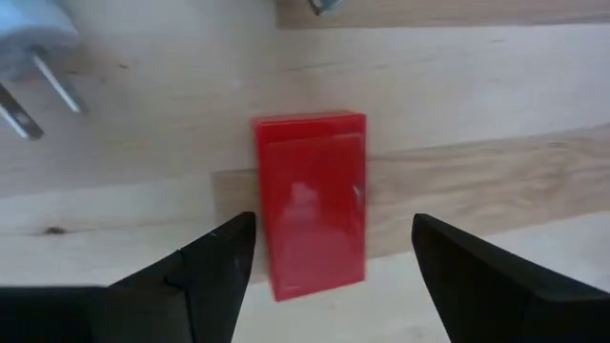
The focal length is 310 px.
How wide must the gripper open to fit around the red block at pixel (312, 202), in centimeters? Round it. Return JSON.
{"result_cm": 3}
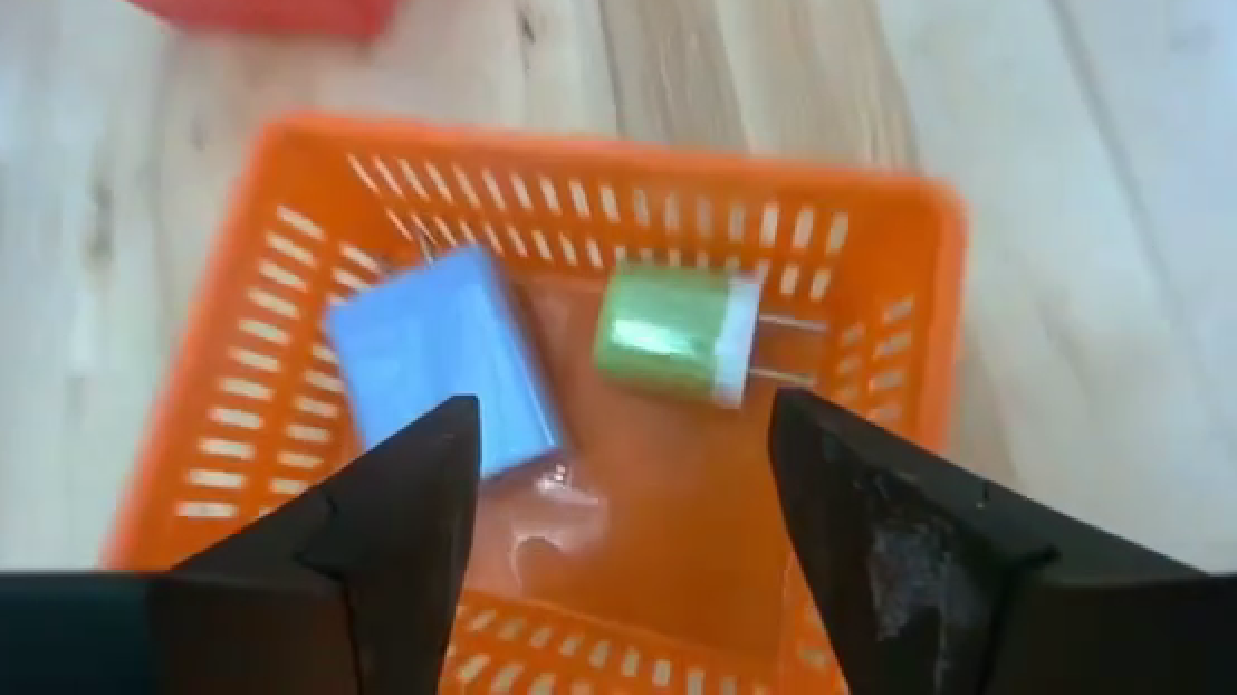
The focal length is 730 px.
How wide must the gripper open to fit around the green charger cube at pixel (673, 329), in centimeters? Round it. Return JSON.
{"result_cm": 3}
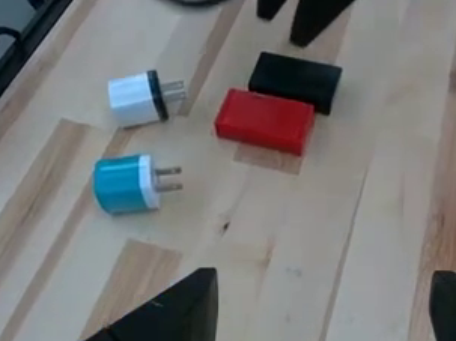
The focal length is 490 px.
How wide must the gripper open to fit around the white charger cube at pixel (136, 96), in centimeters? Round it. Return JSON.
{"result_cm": 3}
